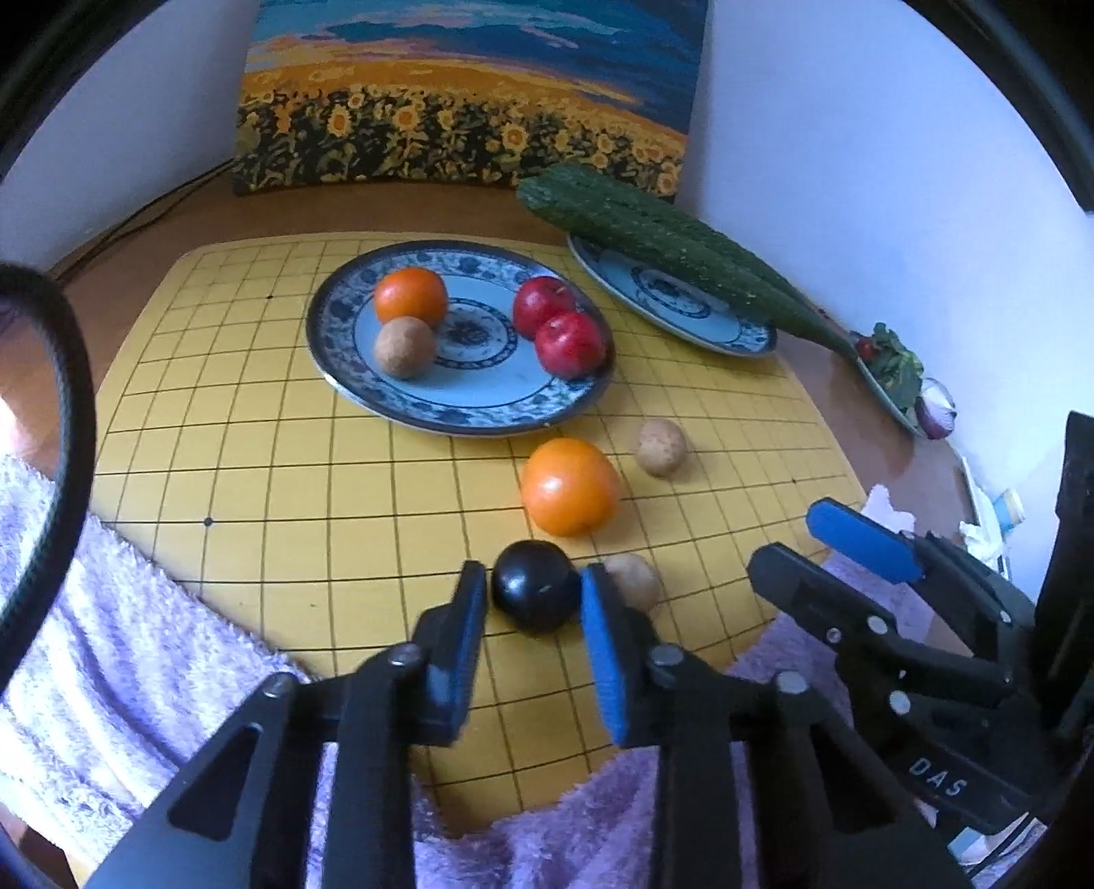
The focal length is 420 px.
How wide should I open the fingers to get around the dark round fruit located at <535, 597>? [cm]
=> The dark round fruit located at <535, 597>: about 2.8cm.
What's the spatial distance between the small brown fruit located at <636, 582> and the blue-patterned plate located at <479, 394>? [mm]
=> Somewhere around 100mm.
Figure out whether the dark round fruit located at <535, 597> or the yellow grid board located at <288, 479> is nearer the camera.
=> Looks like the dark round fruit.
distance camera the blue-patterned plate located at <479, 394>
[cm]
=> 17.5cm.
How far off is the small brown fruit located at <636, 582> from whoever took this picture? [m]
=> 0.126m.
